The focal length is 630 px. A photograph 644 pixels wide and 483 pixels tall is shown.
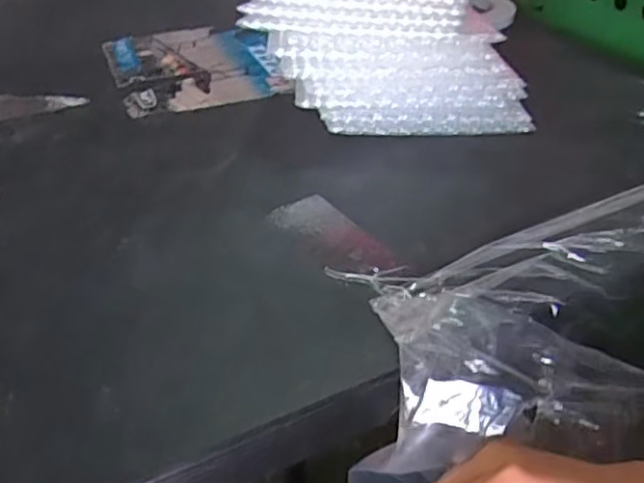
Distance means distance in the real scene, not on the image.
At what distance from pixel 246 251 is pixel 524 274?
7.28 inches

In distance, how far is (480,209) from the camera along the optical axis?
0.45 meters

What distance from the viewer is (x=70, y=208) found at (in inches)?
18.50

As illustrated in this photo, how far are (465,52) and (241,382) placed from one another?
33.5 cm

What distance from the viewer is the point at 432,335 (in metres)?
0.36

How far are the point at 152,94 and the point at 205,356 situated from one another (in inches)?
13.18

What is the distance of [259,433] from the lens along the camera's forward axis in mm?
322

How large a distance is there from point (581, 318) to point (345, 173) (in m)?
0.20

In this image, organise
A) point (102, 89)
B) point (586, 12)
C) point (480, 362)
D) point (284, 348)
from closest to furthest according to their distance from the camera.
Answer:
point (480, 362)
point (284, 348)
point (102, 89)
point (586, 12)

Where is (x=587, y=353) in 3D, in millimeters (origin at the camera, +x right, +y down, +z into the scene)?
(149, 63, 345)

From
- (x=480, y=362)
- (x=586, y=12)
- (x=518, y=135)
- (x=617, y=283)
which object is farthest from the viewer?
(x=586, y=12)

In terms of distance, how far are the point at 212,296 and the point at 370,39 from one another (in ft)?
0.84

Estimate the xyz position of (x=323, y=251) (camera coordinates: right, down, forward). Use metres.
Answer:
(0.001, 0.006, 0.420)

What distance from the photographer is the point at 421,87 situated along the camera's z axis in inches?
20.58

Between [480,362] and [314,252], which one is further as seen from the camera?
[314,252]

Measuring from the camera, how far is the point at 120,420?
328 mm

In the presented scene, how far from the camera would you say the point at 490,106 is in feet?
1.79

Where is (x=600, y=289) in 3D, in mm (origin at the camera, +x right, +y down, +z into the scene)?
(182, 31, 401)

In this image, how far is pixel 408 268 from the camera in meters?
0.41

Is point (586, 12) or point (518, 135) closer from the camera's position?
point (518, 135)

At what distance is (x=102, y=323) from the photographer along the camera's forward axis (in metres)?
0.38

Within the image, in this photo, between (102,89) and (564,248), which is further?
(102,89)

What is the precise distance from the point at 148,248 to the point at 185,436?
0.15 m
